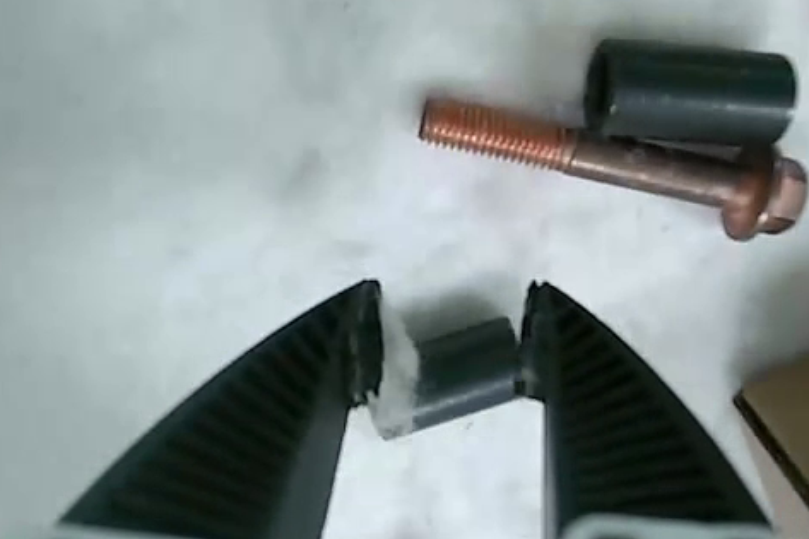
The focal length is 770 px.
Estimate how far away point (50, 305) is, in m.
0.157
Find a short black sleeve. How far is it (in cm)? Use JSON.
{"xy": [455, 373], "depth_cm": 15.6}
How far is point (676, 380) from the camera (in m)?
0.167
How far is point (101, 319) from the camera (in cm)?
15.8
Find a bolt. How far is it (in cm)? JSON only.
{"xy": [601, 158], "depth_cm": 14.1}
